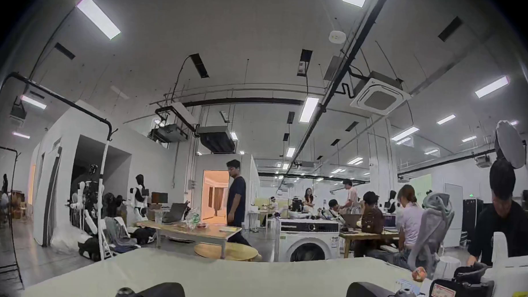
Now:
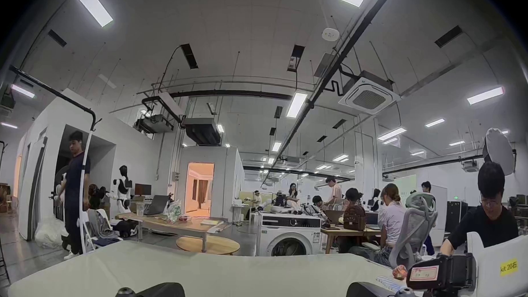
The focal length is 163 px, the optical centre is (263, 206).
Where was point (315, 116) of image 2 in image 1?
[327, 119]
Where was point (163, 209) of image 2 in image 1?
[181, 217]
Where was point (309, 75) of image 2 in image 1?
[319, 79]
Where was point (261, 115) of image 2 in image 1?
[274, 121]
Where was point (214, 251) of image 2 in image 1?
[233, 258]
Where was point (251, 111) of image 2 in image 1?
[264, 118]
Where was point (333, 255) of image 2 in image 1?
[352, 259]
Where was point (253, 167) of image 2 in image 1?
[268, 173]
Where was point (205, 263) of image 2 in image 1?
[222, 268]
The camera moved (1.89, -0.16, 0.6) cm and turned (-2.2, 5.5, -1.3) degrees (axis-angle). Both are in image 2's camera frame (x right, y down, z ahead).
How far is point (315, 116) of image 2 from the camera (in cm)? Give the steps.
Same point in image 1: (327, 119)
Lens distortion: too large to triangulate
Estimated depth ≈ 659.1 cm
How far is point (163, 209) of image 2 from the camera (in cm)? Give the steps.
Same point in image 1: (181, 217)
Lens distortion: too large to triangulate
Estimated depth ≈ 156.4 cm
